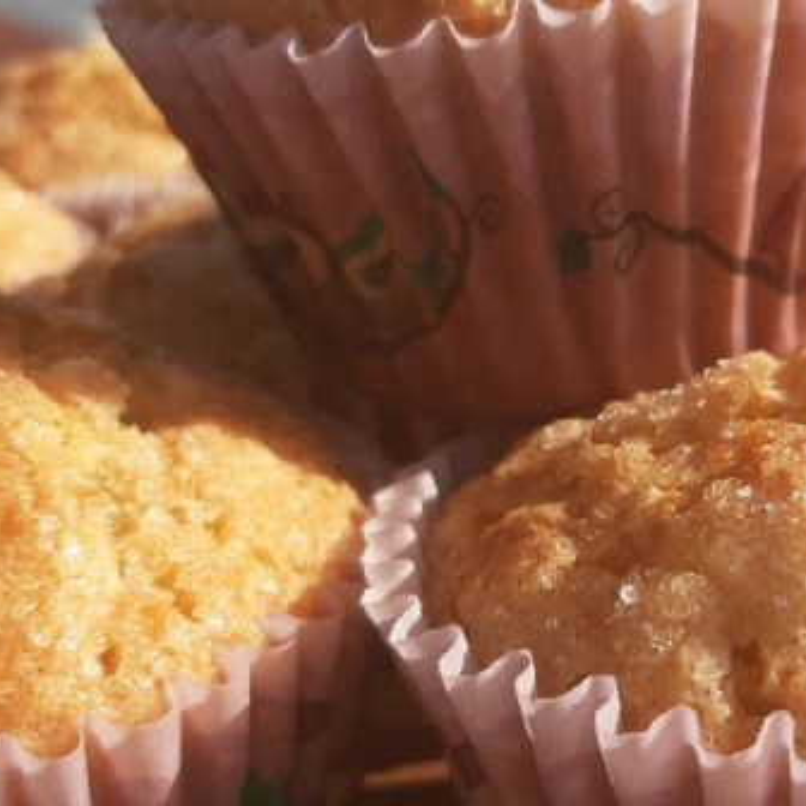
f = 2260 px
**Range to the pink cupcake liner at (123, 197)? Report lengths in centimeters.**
29 centimeters

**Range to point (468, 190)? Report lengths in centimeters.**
20 centimeters

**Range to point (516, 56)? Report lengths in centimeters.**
19 centimeters

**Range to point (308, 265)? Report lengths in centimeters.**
21 centimeters

